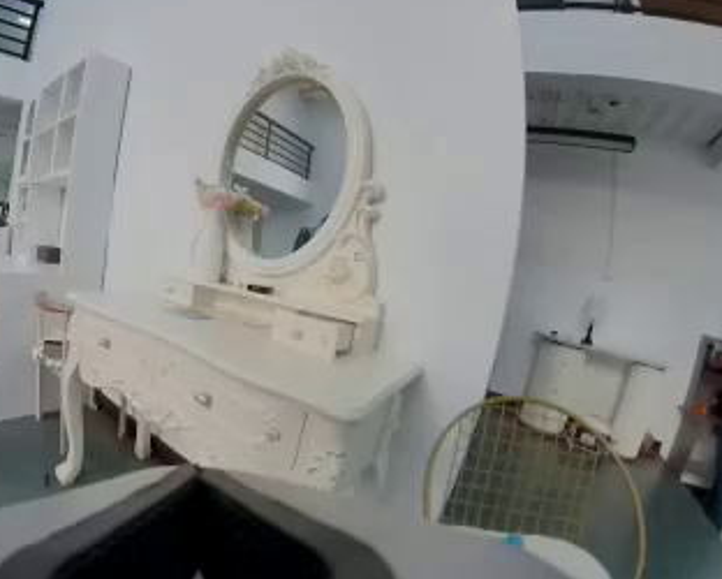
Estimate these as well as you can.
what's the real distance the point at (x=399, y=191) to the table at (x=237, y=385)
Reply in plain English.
Between the point at (x=399, y=191) and the table at (x=237, y=385), the distance is 63.5 centimeters.
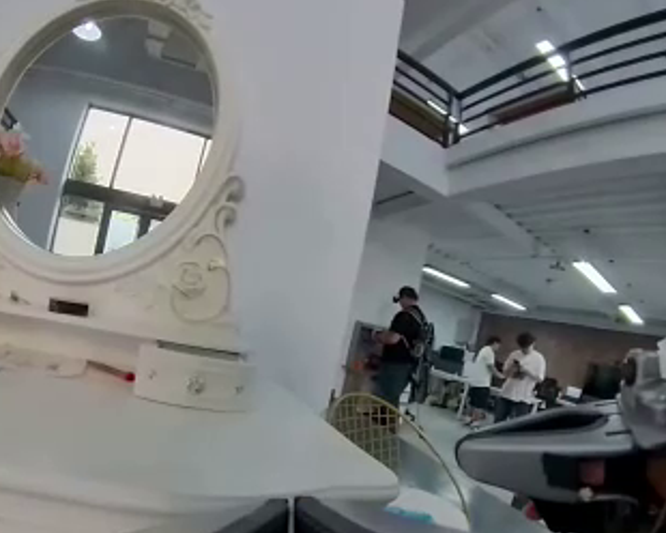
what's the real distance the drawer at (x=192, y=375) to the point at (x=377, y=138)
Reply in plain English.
Between the drawer at (x=192, y=375) and the point at (x=377, y=138), the distance is 76.4 centimeters.
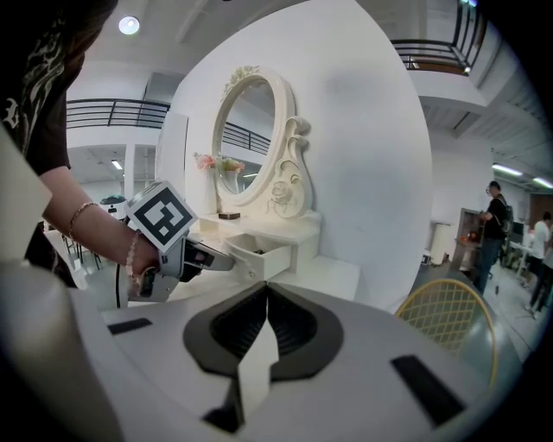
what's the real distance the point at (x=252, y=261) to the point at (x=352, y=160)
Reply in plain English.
Between the point at (x=252, y=261) and the point at (x=352, y=160), the distance is 34.1 centimeters.
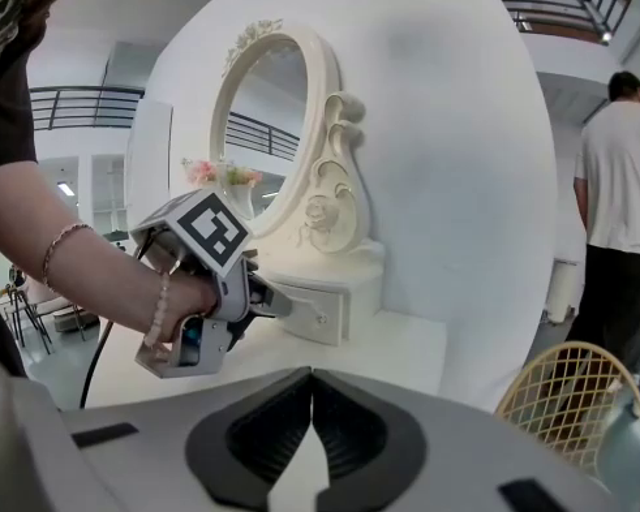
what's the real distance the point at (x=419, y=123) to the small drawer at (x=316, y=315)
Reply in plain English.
Between the point at (x=419, y=123) and the small drawer at (x=316, y=315), the distance is 36.2 centimeters.
